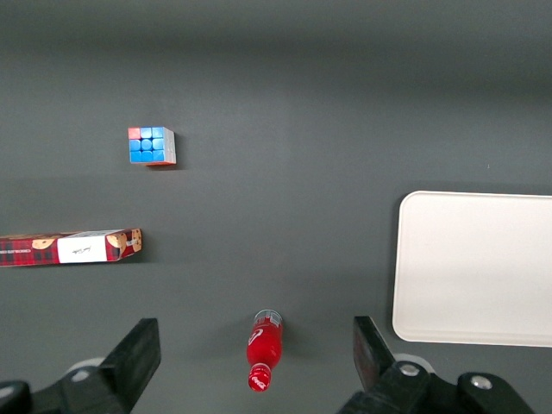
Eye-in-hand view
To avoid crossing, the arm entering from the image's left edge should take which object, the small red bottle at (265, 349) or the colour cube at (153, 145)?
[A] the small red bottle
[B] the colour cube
[B] the colour cube
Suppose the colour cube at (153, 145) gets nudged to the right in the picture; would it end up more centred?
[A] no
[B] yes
[B] yes
